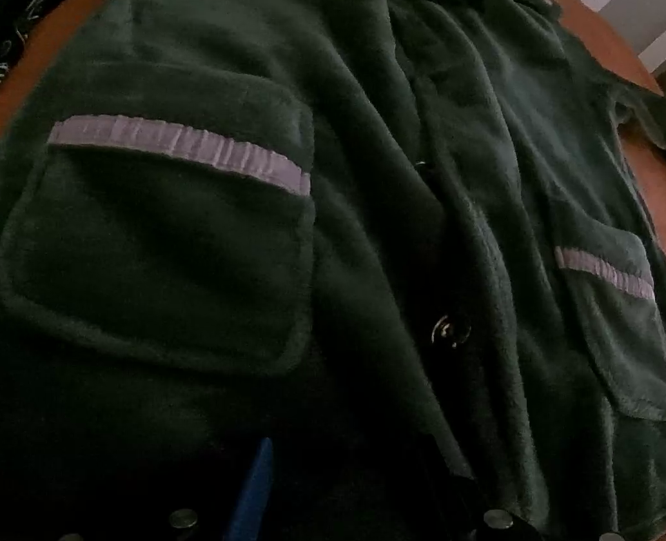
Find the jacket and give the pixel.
<318, 212>
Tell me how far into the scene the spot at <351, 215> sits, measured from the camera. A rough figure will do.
169 millimeters
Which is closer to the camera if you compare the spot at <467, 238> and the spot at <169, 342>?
The spot at <169, 342>
